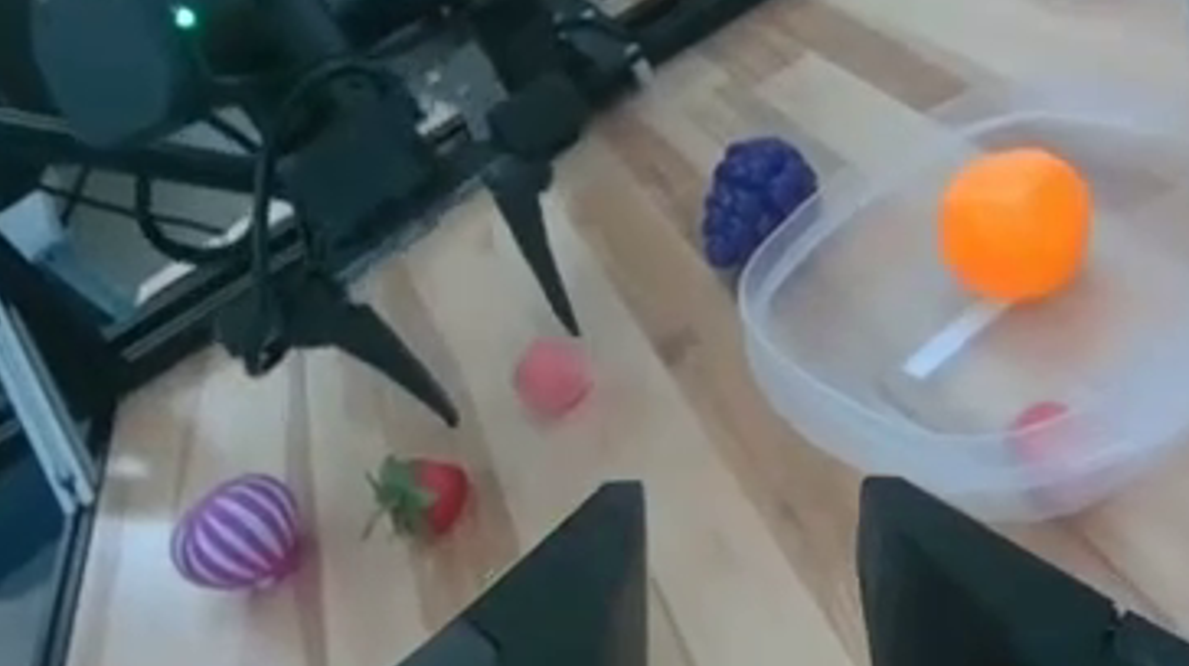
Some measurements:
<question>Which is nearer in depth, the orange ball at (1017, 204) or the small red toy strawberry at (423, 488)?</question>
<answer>Closer: the orange ball</answer>
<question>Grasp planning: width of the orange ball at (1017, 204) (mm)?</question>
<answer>Looks like 50 mm.</answer>
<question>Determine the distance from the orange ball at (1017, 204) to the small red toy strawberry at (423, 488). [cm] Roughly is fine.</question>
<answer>Estimated: 26 cm.</answer>
